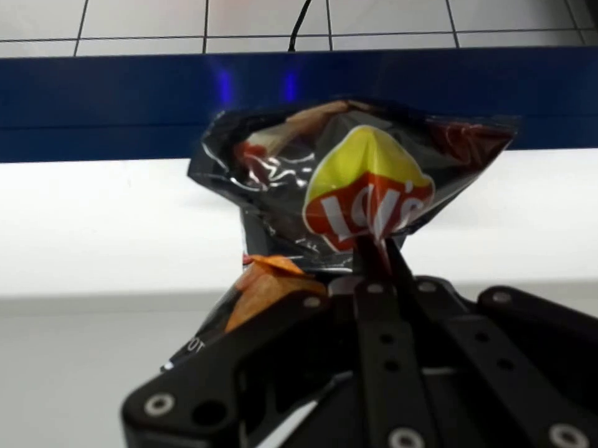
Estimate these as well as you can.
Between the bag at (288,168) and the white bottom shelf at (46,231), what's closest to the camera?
bag
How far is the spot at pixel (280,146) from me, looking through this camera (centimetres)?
15.1
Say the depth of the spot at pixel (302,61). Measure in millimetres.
258
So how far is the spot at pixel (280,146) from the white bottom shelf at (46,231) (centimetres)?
23.6
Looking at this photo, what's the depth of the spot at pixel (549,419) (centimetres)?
7.5
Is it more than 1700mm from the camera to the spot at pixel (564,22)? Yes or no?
No.
